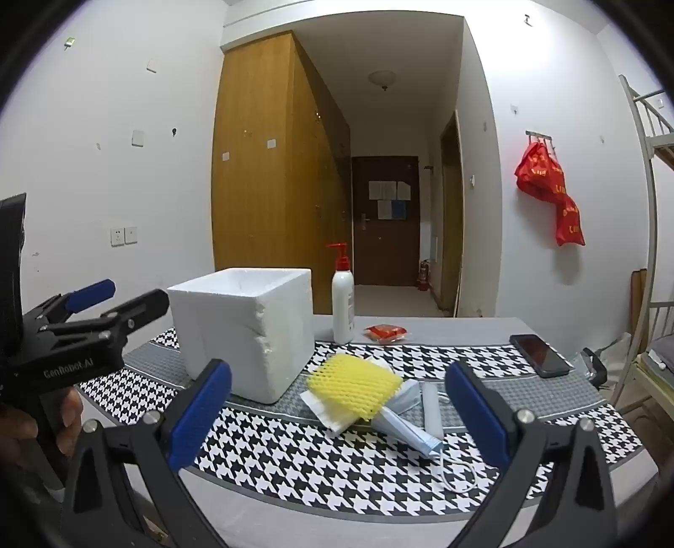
The distance from the camera to the spot at pixel column 330, row 169 is 255.9 cm.
The distance from the camera to the spot at pixel column 504, row 101 is 97.0 cm.
As the crow flies, the spot at pixel column 169, row 397 to the spot at pixel column 119, row 334 is 30.2 cm.
The spot at pixel column 119, row 334 lies at roughly 9.9 cm from the camera.
Between the spot at pixel column 127, row 229 and the spot at pixel column 169, row 397, the lens is nearest to the spot at pixel column 169, row 397.
In this image, the depth of the spot at pixel column 255, row 333 is roughly 30.0 cm.
